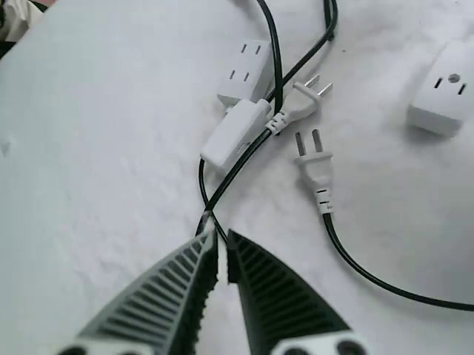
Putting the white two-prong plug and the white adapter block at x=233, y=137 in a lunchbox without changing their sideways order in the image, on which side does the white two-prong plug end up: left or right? right
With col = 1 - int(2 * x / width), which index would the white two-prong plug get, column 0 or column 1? column 0
